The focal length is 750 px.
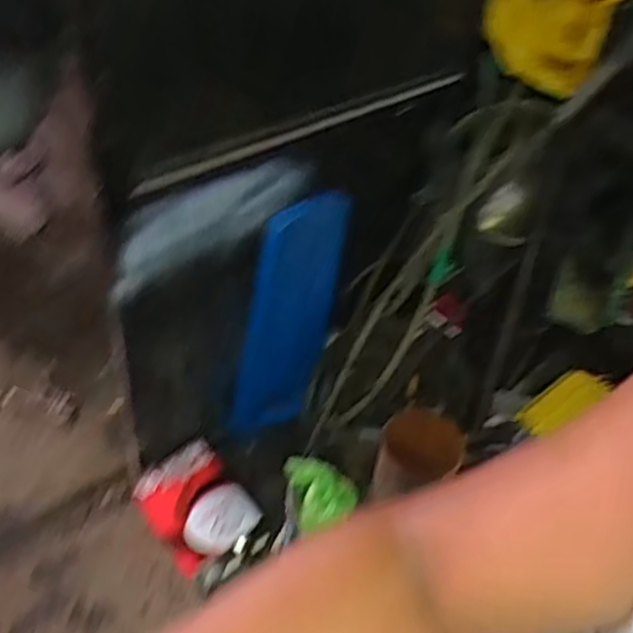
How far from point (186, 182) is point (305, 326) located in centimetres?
51.6

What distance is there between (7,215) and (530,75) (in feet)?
5.299

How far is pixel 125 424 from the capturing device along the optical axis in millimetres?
1549

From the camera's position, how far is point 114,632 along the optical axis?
1519 mm

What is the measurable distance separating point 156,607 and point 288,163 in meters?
0.957

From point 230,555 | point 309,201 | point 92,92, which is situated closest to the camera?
point 92,92

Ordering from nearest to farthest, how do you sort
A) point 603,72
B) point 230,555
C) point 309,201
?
point 603,72, point 309,201, point 230,555

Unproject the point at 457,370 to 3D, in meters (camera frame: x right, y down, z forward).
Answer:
(0.308, 0.118, 1.632)

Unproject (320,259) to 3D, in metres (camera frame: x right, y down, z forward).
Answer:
(0.007, -0.114, 1.491)

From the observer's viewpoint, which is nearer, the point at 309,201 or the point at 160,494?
the point at 309,201

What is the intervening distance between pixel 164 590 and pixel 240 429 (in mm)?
371

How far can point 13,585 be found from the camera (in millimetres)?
1490

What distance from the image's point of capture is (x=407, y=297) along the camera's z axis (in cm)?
150.8

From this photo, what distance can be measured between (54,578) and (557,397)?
3.499 ft

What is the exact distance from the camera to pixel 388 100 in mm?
1319

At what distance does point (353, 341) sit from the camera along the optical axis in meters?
1.651

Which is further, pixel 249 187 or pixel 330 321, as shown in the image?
pixel 330 321

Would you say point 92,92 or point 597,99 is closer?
point 92,92

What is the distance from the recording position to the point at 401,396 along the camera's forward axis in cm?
162.9

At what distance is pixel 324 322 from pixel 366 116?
46.5 cm

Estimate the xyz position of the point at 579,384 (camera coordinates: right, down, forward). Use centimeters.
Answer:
(51.1, 13.2, 145.1)

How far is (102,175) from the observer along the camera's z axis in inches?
44.06

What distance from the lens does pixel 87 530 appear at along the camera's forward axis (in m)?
1.568
